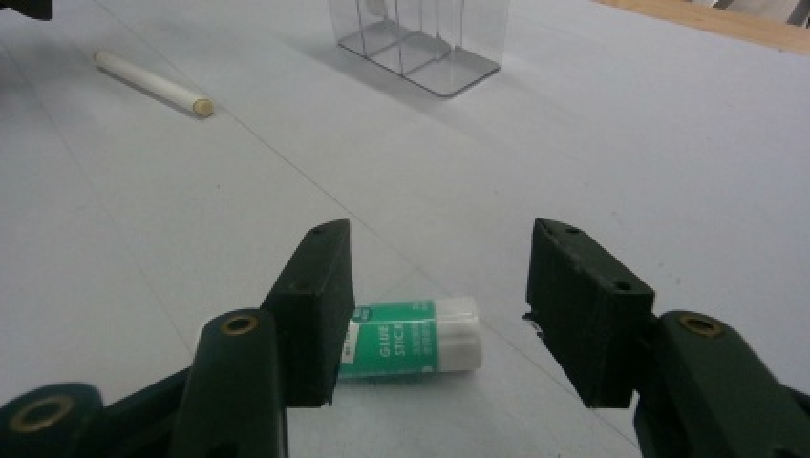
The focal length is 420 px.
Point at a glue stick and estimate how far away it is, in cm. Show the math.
Pixel: (409, 338)
Edges: (407, 303), (411, 373)
Size in pixels = sqrt((411 - 407)^2 + (373 - 303)^2) = 70 px
Actual size ≈ 2.3 cm
Depth = focal length * actual size / size in pixels = 420 * 2.3 / 70 = 13.8 cm
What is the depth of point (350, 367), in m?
0.14
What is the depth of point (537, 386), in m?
0.15
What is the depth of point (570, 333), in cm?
8.3
